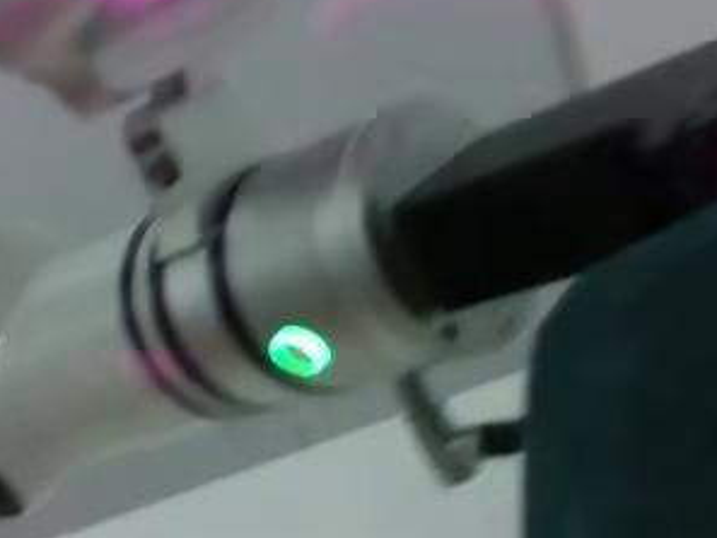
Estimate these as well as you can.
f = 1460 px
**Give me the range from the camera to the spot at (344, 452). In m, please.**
Somewhere near 0.708 meters.

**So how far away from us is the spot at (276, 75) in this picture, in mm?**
1137 millimeters or so.

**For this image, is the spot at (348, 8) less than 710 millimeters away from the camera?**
No.

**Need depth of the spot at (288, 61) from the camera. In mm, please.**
The depth is 1132 millimeters.

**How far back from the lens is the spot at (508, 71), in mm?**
Maybe 1140 millimeters.

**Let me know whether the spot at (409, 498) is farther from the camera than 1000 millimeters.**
No.

